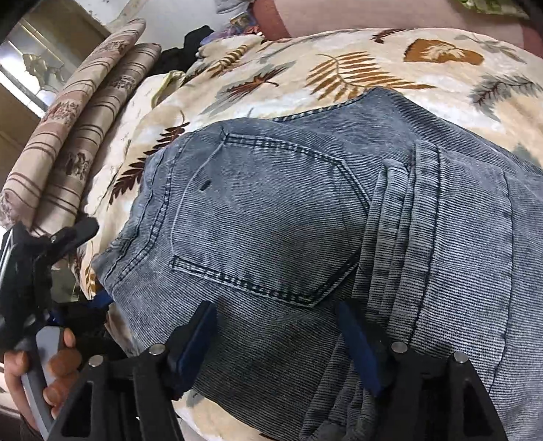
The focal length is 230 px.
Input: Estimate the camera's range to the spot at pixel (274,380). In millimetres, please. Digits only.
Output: 91
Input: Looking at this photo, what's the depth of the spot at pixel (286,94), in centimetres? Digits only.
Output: 25.5
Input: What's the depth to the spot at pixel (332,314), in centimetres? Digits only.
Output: 10.5
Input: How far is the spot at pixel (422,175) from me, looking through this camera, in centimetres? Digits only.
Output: 10.6
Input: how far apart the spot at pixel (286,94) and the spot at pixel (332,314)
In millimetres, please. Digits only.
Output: 257
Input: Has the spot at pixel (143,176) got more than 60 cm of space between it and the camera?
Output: no
